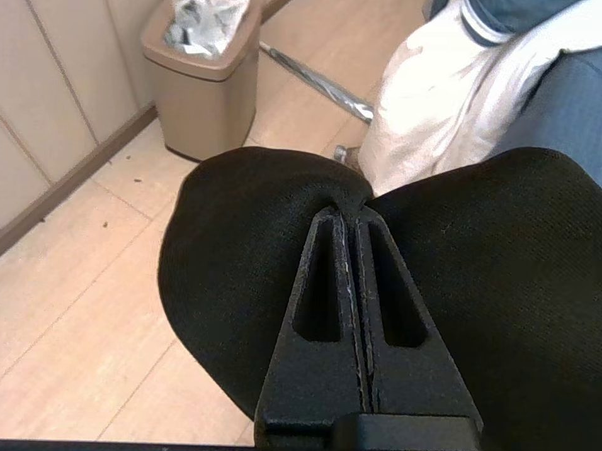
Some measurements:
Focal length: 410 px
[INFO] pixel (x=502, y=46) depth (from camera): 547 mm.
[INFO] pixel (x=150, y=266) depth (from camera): 869 mm.
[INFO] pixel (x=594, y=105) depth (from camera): 380 mm.
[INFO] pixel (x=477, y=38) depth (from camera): 556 mm.
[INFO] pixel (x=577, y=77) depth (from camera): 419 mm.
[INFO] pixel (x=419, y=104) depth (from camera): 648 mm.
